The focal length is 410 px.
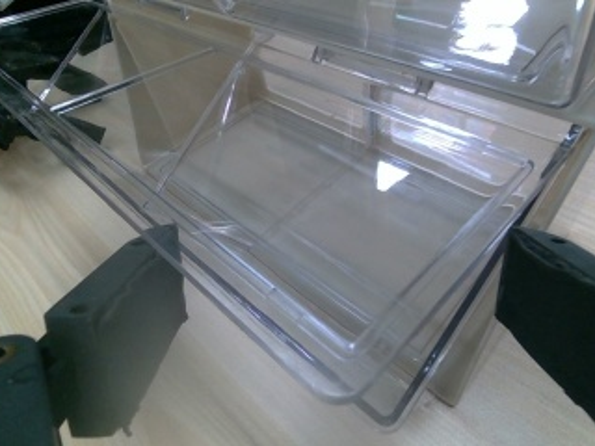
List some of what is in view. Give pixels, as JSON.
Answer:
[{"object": "clear drawer", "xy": [285, 214]}]

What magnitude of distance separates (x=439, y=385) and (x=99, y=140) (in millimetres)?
320

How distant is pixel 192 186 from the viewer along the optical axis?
0.299 m

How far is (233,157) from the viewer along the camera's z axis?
31.4cm

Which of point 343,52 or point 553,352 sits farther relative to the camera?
point 343,52

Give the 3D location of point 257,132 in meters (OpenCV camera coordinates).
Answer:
(-0.032, -0.073, 0.327)

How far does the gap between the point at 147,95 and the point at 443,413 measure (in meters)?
0.269

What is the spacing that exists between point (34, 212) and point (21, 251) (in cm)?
3.9

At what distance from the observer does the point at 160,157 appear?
320mm

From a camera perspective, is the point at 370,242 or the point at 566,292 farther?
the point at 370,242

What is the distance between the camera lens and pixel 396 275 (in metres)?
0.226

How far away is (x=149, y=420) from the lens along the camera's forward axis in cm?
19.2

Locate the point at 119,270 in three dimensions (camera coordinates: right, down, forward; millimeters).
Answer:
(-33, 9, 76)

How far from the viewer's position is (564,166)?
10.7cm

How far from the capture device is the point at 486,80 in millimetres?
111

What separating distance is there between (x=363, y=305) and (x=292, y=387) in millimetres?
56

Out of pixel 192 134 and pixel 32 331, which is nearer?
pixel 32 331

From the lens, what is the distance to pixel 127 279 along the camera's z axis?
7.3 centimetres
